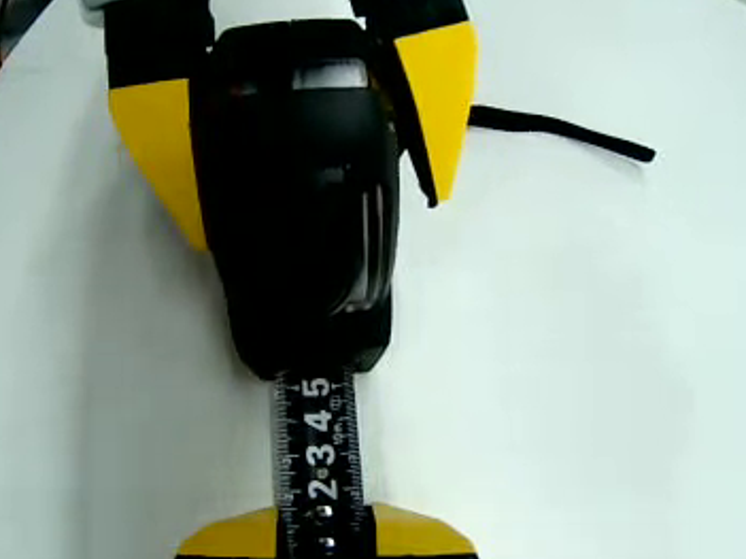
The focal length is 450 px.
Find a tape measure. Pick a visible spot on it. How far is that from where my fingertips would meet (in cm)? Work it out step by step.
Where the fingertips would meet: at (345, 504), depth ≈ 12.5 cm
Tape measure: at (317, 464), depth ≈ 11.7 cm
Forward = object depth - fingertip depth = 11.7 - 12.5 = -0.8 cm
Right of the fingertips ≈ -0.8 cm
Down from the fingertips ≈ -1.7 cm
Distance = √(forward² + right² + down²) = √((-0.8)² + (-0.8)² + (-1.7)²) = 2.0 cm
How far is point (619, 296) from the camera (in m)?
0.148
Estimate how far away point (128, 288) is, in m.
0.159
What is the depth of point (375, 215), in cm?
9.2
